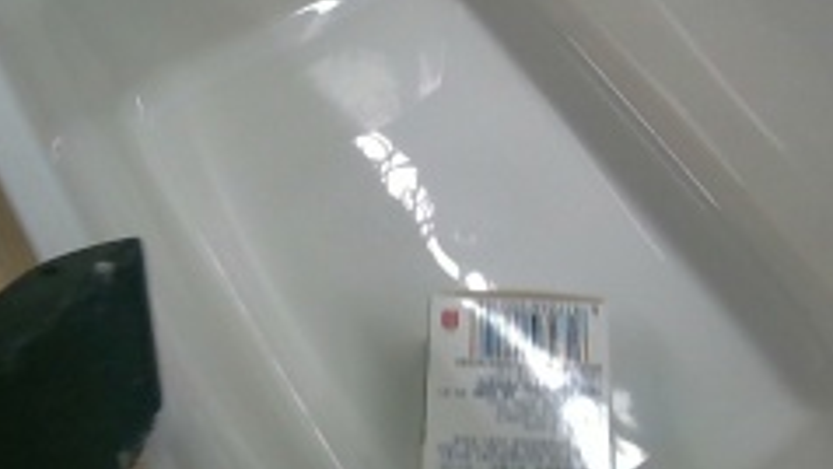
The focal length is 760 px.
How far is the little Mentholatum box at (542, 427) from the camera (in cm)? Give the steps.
Actual size ≈ 4.2 cm
Edge pixels: (428, 427), (607, 427)
Size in pixels = 607 - 428 = 179 px
Depth = focal length × actual size / size in pixels = 760 × 4.2 / 179 = 17.8 cm
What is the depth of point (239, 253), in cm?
24.8
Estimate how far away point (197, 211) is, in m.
0.253
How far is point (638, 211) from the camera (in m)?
0.259
